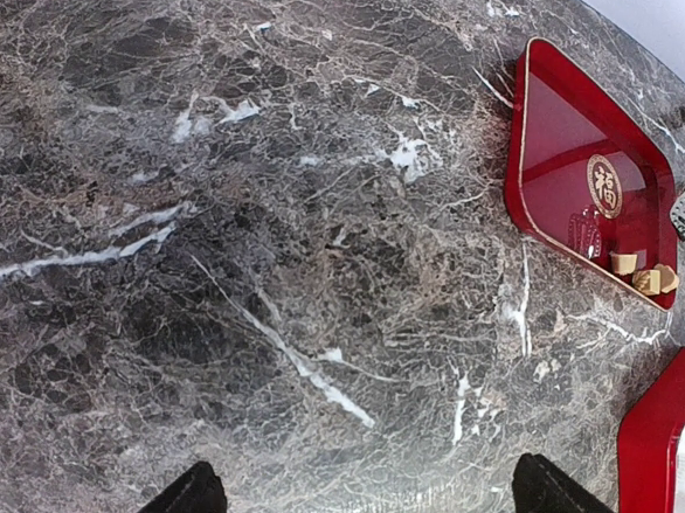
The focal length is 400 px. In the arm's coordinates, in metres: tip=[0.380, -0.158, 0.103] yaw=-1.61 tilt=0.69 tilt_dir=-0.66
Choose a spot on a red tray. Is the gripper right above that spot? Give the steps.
Red tray: pixel (588, 187)
Going straight down, the gripper lands at: (285, 414)
Gap right in the image: about 0.233 m
Gap up in the image: about 0.139 m
Image right, in the arm's axes = (cos(yaw), sin(yaw)) = (cos(-1.61), sin(-1.61)) = (-0.039, -0.999)
Image up, in the arm's axes = (-sin(yaw), cos(yaw)) = (0.999, -0.039)
Move = gap right * image right + gap up * image up = 0.233 * (-0.039, -0.999) + 0.139 * (0.999, -0.039) = (0.130, -0.238) m
Goal = tip + move = (0.380, -0.158) + (0.130, -0.238) = (0.510, -0.396) m
Distance to move = sqrt(0.130^2 + (-0.238)^2) = 0.271 m
Lined up (within 0.02 m)? 0.271 >= 0.02, so no
